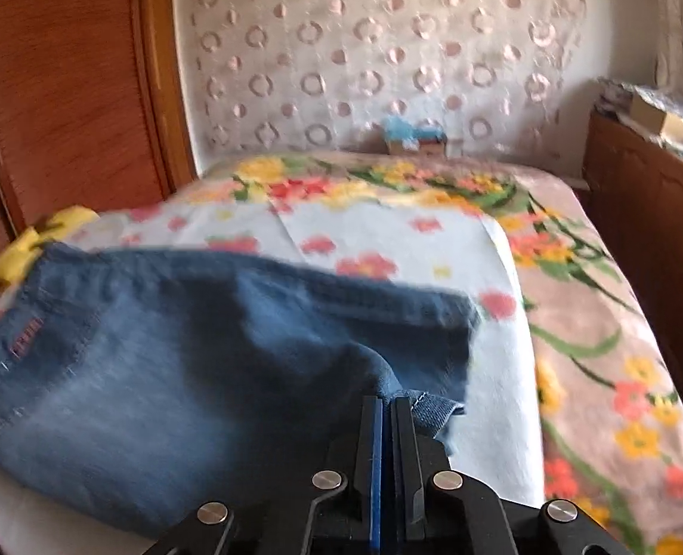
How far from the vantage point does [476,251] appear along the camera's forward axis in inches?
12.86

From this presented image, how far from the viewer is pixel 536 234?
2.960 ft

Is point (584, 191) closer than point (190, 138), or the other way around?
point (584, 191)

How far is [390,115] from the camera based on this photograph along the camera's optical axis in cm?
198.5

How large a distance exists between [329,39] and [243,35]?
0.535 metres

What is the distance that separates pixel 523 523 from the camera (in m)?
0.058

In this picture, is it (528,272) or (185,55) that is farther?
(185,55)

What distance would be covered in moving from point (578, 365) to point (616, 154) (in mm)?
1460

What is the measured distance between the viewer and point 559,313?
0.627m

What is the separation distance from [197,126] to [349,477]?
8.562ft

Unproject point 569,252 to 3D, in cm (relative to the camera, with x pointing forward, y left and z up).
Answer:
(81.6, -57.1, 7.6)

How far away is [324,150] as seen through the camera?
217.7 cm

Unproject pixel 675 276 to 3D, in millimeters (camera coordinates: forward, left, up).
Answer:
(928, -1169, 38)

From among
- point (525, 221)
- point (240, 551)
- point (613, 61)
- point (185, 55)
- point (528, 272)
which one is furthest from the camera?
point (185, 55)

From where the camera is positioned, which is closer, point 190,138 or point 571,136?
point 571,136

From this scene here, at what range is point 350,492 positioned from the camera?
7.2cm

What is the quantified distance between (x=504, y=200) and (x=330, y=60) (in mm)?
1385

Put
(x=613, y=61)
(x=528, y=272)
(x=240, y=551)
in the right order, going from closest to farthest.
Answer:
(x=240, y=551) < (x=528, y=272) < (x=613, y=61)

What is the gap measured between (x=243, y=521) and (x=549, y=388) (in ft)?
1.801

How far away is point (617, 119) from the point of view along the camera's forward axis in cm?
136.2

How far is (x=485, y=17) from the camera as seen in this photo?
1.518m

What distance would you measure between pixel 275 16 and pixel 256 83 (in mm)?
440

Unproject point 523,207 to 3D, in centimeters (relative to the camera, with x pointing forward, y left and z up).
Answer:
(104.7, -55.5, 22.6)
